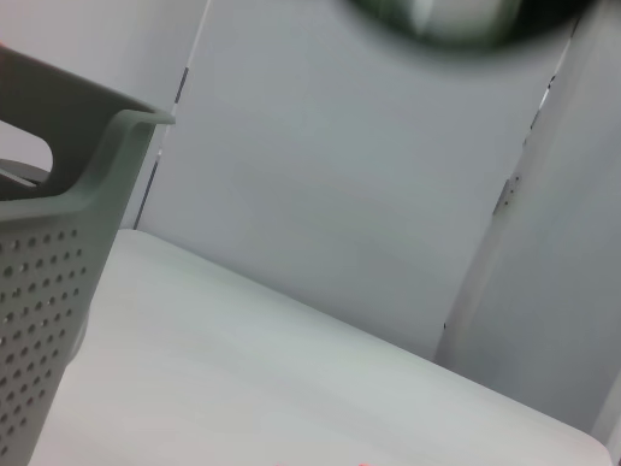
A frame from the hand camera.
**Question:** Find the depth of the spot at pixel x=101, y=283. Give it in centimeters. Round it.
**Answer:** 68 centimeters.

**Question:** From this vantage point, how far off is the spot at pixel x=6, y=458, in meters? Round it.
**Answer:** 0.32 meters.

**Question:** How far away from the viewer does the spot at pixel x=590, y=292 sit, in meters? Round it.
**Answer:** 0.85 meters.

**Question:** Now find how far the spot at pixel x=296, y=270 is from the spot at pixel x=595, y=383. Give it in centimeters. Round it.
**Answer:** 37 centimeters.

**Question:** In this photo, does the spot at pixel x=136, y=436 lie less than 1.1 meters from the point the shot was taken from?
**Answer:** Yes.

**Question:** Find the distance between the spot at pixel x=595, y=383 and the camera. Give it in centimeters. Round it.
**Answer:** 86 centimeters.

